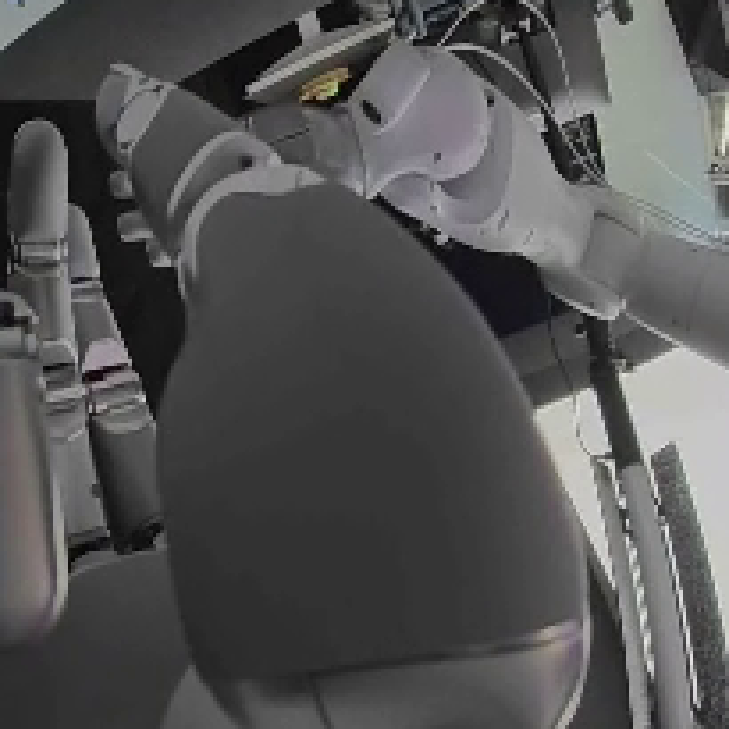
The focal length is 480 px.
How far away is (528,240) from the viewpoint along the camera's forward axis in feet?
1.53

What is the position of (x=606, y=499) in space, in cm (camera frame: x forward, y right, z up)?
(64.5, 33.8, -15.2)

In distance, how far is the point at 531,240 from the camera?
1.544 ft

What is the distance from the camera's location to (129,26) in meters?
0.38

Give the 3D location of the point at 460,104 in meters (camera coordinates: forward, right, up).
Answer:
(0.364, 0.084, 0.160)

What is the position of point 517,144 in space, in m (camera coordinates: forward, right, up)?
(0.407, 0.142, 0.148)

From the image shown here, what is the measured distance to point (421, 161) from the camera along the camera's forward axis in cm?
37.9

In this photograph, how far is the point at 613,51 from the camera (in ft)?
8.11

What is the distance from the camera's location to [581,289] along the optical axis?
543 mm

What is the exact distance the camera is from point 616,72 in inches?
99.05

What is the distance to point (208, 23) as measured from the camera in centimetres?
49.3

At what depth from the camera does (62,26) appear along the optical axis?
0.978 ft
